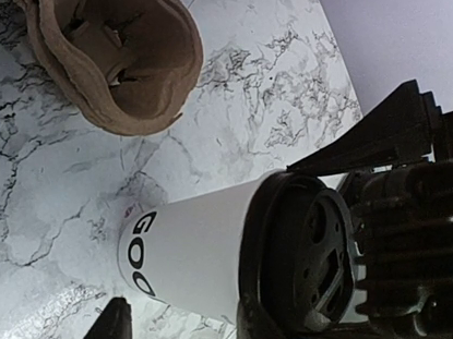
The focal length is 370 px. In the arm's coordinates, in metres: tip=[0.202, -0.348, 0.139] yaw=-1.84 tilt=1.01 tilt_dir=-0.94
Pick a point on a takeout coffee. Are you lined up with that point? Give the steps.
Takeout coffee: at (195, 258)
Spot straight below the gripper: (22, 267)
Offset right in the image ≈ 0.054 m
Offset up in the image ≈ 0.010 m
Image right, in the arm's axes = (cos(yaw), sin(yaw)) = (cos(-1.84), sin(-1.84)) = (-0.266, -0.964)
Image up, in the arm's axes = (-sin(yaw), cos(yaw)) = (0.964, -0.266)
Move = offset right * image right + offset up * image up = 0.054 * (-0.266, -0.964) + 0.010 * (0.964, -0.266) = (-0.005, -0.055) m
New position = tip + move = (0.202, -0.348) + (-0.005, -0.055) = (0.197, -0.403) m
Distance to move = sqrt((-0.005)^2 + (-0.055)^2) = 0.055 m
Lined up (within 0.02 m)? 0.055 >= 0.02, so no
